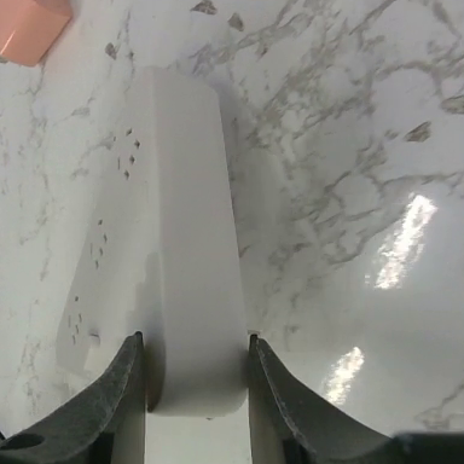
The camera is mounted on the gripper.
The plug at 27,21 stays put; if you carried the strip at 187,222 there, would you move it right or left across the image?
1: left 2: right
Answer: 1
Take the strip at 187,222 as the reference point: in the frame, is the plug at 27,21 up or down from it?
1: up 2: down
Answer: 1
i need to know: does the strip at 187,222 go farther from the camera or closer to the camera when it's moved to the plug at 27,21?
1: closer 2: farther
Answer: 2
